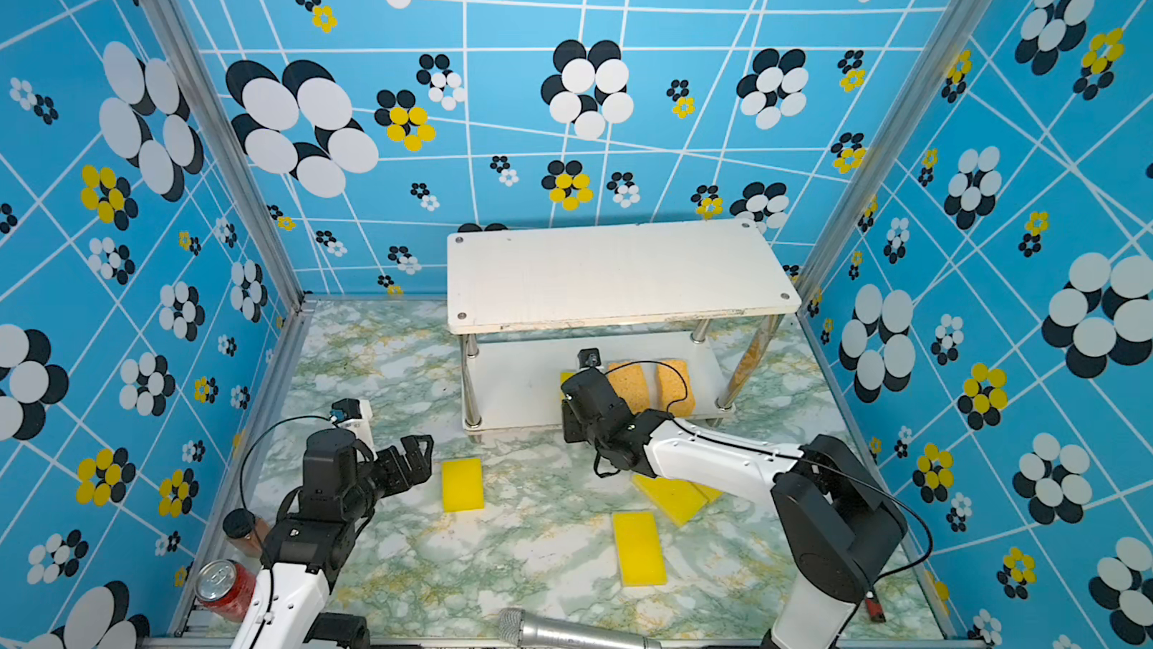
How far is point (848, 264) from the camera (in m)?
1.091
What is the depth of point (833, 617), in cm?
54.6
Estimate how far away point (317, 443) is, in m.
0.618
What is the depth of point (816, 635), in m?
0.589
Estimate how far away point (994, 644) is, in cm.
76.4
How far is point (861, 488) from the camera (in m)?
0.493
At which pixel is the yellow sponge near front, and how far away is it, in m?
(637, 535), 0.895 m
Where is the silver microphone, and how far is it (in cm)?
(519, 628), 75.2 cm
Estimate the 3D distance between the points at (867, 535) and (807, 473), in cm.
6.9
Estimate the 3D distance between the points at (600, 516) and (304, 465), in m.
0.515
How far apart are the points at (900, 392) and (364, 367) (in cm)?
102.6
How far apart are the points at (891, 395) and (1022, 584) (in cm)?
35.8
